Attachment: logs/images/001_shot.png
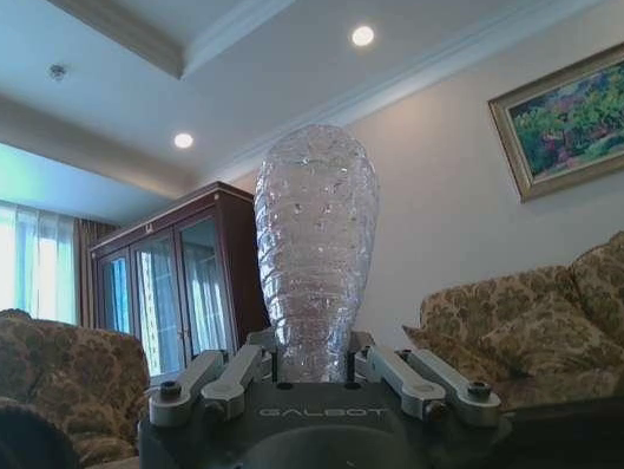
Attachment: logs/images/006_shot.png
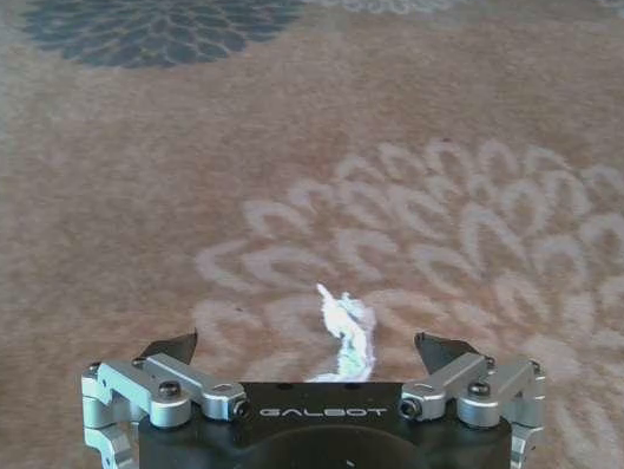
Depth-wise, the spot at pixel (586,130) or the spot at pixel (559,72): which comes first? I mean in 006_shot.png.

spot at pixel (586,130)

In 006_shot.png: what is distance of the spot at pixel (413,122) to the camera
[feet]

1.5

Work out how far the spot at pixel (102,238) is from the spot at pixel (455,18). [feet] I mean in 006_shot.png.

1.7

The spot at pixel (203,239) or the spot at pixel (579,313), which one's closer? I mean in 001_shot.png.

spot at pixel (579,313)

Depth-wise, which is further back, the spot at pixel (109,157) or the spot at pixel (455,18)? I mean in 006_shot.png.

spot at pixel (455,18)

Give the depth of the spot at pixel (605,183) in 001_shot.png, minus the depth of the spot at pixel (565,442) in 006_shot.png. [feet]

7.1

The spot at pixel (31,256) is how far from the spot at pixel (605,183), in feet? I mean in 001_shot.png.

13.0

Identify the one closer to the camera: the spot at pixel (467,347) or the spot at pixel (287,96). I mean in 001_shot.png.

spot at pixel (467,347)

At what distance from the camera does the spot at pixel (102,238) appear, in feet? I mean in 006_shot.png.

1.1

